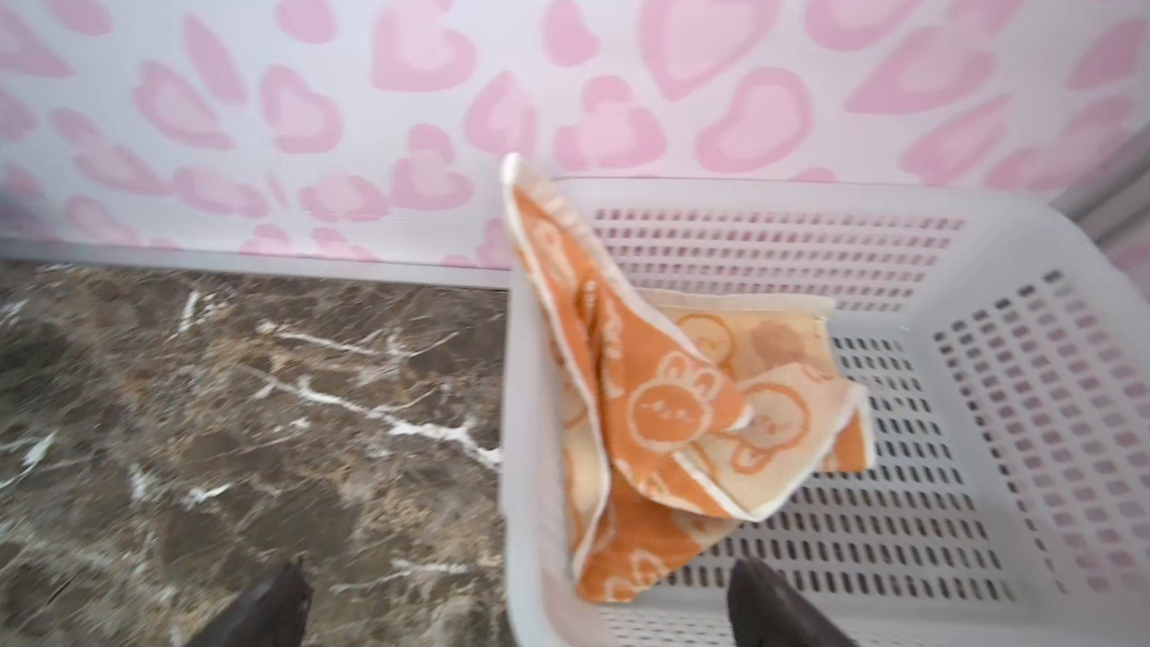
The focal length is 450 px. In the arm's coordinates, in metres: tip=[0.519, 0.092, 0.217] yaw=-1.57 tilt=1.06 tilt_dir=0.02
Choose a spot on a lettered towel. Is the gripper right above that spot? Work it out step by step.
Lettered towel: pixel (712, 405)
Spot straight below the gripper: (515, 617)
Gap right in the picture ~ 0.116 m
Gap up in the picture ~ 0.100 m
Picture right, in the arm's axes = (cos(yaw), sin(yaw)) = (cos(-1.57), sin(-1.57)) = (0.001, -1.000)
Picture up, in the arm's axes = (-sin(yaw), cos(yaw)) = (1.000, 0.001)
Move = gap right * picture right + gap up * picture up = 0.116 * (0.001, -1.000) + 0.100 * (1.000, 0.001) = (0.100, -0.116) m
Goal = tip + move = (0.519, 0.092) + (0.100, -0.116) = (0.619, -0.024) m
Distance to move = sqrt(0.100**2 + (-0.116)**2) = 0.153 m
Lined up (within 0.02 m)? 0.153 >= 0.02, so no
